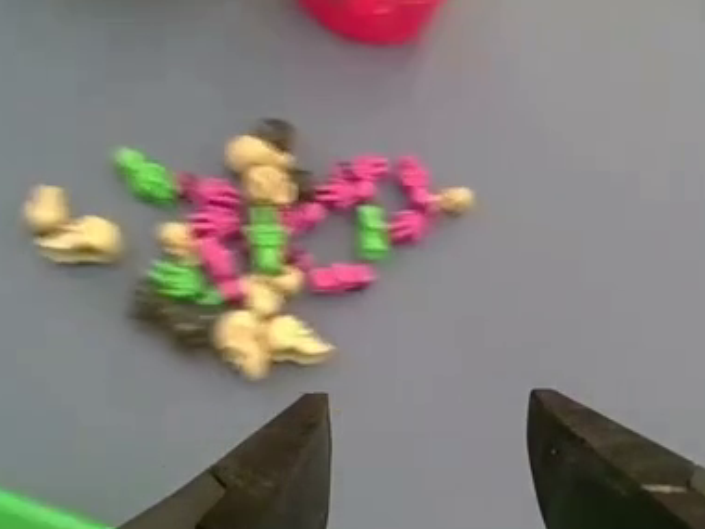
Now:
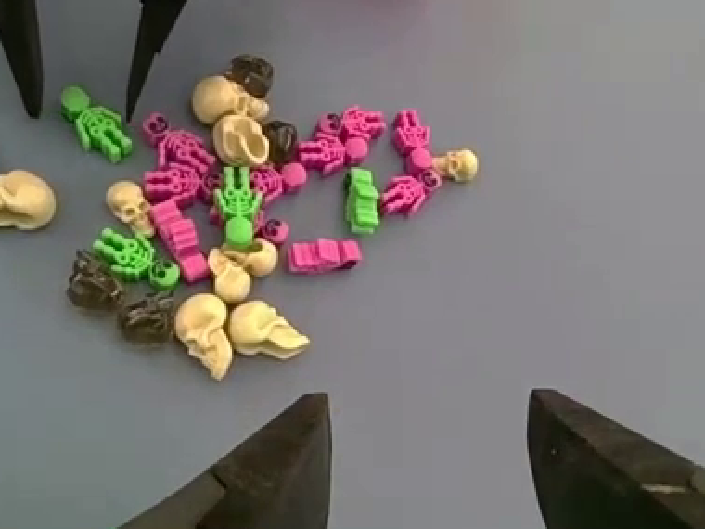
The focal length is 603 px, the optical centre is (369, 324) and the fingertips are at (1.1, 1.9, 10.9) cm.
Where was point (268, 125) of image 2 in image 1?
[288, 172]
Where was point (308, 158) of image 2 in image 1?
[324, 199]
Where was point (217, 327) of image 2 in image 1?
[251, 338]
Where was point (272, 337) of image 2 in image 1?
[296, 345]
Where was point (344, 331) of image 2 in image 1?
[363, 340]
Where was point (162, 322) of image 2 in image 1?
[205, 334]
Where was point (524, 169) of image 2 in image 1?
[513, 203]
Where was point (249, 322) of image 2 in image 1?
[276, 333]
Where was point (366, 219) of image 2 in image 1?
[376, 247]
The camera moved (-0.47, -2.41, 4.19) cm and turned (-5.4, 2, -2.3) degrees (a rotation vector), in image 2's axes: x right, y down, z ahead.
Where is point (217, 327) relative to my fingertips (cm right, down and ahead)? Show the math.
Match in image 1: (251, 338)
Lens distortion: small
Without the rotation = (251, 338) rotated by (5.4, -2, 2.3) degrees = (229, 276)
Parallax in y = 276 − 327 = -51 px
Pixels from centre = 276 − 324 = -48 px
Depth = (focal length × move down − pixels from centre × move ahead) / parallax = (603 × (-2.41) − (-48) × 4.19) / (-51) = (-1453.23 − (-201.12)) / (-51) = -1252.11 / (-51) = 24.6 cm
Right of the camera = (x − centre x) × depth / focal length = (217 − 369) × 24.6 / 603 = -6.2 cm
Down from the camera = (y − centre y) × depth / focal length = (327 − 324) × 24.6 / 603 = 0.1 cm
Offset = (right, down, depth) − fingertips = (-6.2, 0.1, 24.6) − (1.1, 1.9, 10.9) = (-7.3, -1.8, 13.7) cm
Between the fingers? no
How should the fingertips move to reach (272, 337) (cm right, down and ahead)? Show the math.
Match in image 1: (296, 345)
Lens distortion: small
Without the rotation = (296, 345) rotated by (5.4, -2, 2.3) degrees = (275, 285)
Parallax in y = 285 − 337 = -52 px
Pixels from centre = 285 − 324 = -39 px
Depth = (focal length × move down − pixels from centre × move ahead) / parallax = (603 × (-2.41) − (-39) × 4.19) / (-52) = (-1453.23 − (-163.41)) / (-52) = -1289.82 / (-52) = 24.8 cm
Right of the camera = (x − centre x) × depth / focal length = (272 − 369) × 24.8 / 603 = -4.0 cm
Down from the camera = (y − centre y) × depth / focal length = (337 − 324) × 24.8 / 603 = 0.5 cm
Offset = (right, down, depth) − fingertips = (-4.0, 0.5, 24.8) − (1.1, 1.9, 10.9) = (-5.1, -1.4, 13.9) cm
Between the fingers? no
